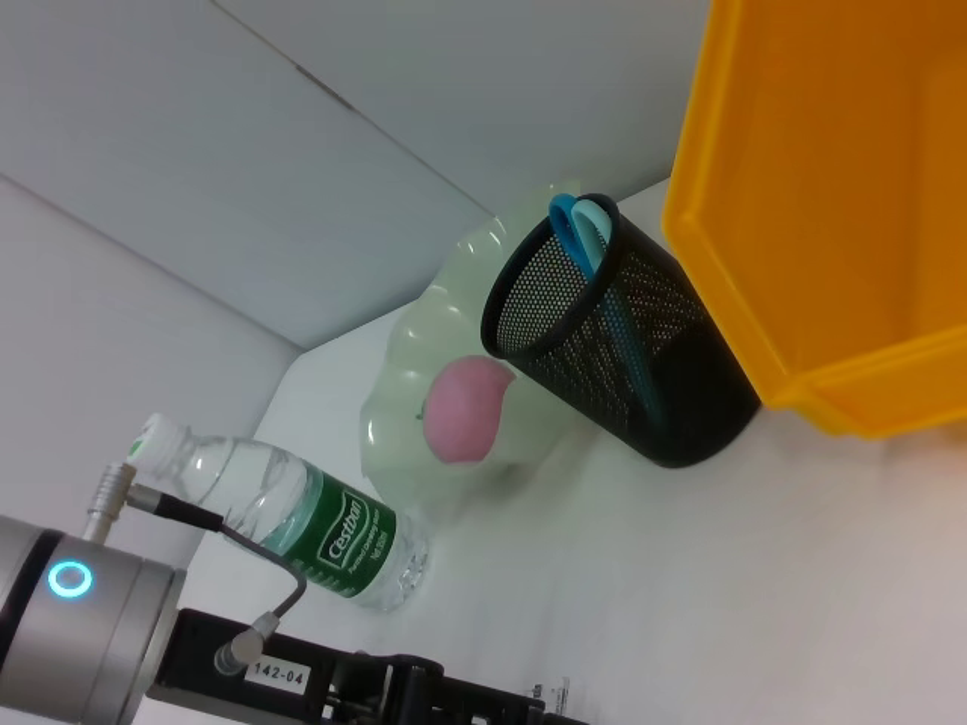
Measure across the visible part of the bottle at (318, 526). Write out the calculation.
Physical span: about 17.6 cm
Edge pixels: (142, 430), (418, 581)
Span in the image = sqrt((418 - 142)^2 + (581 - 430)^2) = 315 px
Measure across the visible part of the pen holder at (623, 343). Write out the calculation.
Physical span: about 12.7 cm
Edge pixels: (519, 247), (726, 443)
Span in the image = sqrt((726 - 519)^2 + (443 - 247)^2) = 285 px
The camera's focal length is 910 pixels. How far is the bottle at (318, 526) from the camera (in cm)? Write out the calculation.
Distance = focal length * physical span / span in the image = 910 * 17.6 / 315 = 50.8 cm
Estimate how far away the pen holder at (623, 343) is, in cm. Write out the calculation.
Distance = focal length * physical span / span in the image = 910 * 12.7 / 285 = 40.6 cm
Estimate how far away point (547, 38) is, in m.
0.513
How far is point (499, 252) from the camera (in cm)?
60.0
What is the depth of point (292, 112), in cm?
65.2
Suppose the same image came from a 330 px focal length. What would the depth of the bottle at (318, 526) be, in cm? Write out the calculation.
Distance = focal length * physical span / span in the image = 330 * 17.6 / 315 = 18.4 cm
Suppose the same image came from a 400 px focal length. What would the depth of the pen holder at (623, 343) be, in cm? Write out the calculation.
Distance = focal length * physical span / span in the image = 400 * 12.7 / 285 = 17.8 cm
